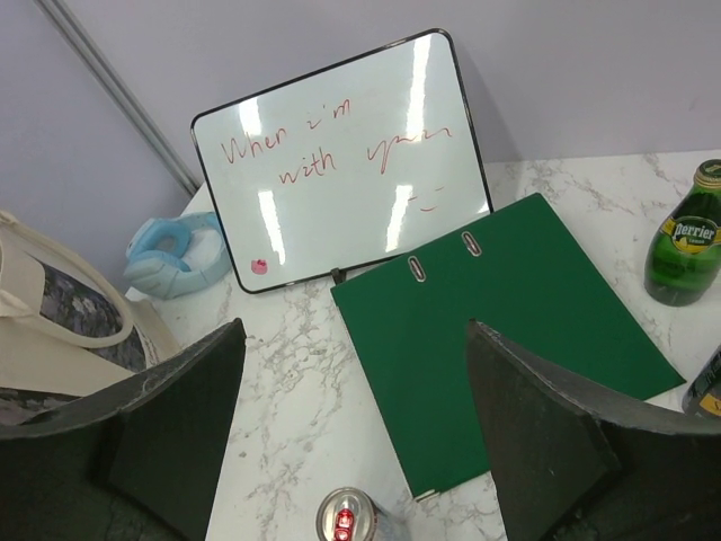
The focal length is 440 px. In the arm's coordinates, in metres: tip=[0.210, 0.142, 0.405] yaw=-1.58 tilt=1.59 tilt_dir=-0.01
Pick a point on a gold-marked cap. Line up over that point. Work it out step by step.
Gold-marked cap: at (706, 177)
Where the gripper would land: below the image
Gap right in the image ~ 0.268 m
Gap up in the image ~ 0.246 m
Image right, in the arm's axes = (cos(yaw), sin(yaw)) = (cos(-1.58), sin(-1.58)) = (-0.009, -1.000)
Image up, in the arm's axes = (-sin(yaw), cos(yaw)) = (1.000, -0.009)
Move = gap right * image right + gap up * image up = 0.268 * (-0.009, -1.000) + 0.246 * (1.000, -0.009) = (0.244, -0.270) m
Goal = tip + move = (0.210, 0.142) + (0.244, -0.270) = (0.454, -0.128) m
Length of the move = sqrt(0.244**2 + (-0.270)**2) = 0.364 m
Lined up before the move (within 0.02 m)? 0.364 >= 0.02, so no
